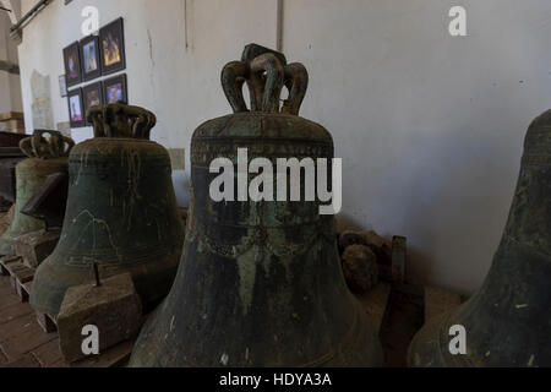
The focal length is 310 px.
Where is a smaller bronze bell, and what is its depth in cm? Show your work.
Location: (114, 211)
Edge pixels: (55, 314), (141, 108)
Size in the image = √((141 - 55)² + (314 - 108)²) = 223 px
Physical size ≈ 109.4 cm
Distance = focal length · physical size / size in the image = 310 · 109.4 / 223 = 152.1 cm
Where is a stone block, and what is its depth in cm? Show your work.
Location: (99, 314)
Edge pixels: (60, 339), (136, 293)
Size in the image = √((136 - 60)² + (339 - 293)²) = 89 px
Physical size ≈ 35.0 cm
Distance = focal length · physical size / size in the image = 310 · 35.0 / 89 = 121.9 cm
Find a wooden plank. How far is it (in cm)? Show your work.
Location: (401, 322)
Edge pixels: (391, 366), (409, 284)
Size in the image = √((409 - 391)² + (366 - 284)²) = 84 px
Physical size ≈ 40.7 cm
Distance = focal length · physical size / size in the image = 310 · 40.7 / 84 = 150.2 cm
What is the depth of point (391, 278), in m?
1.640
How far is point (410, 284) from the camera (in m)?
1.754
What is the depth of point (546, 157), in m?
0.880
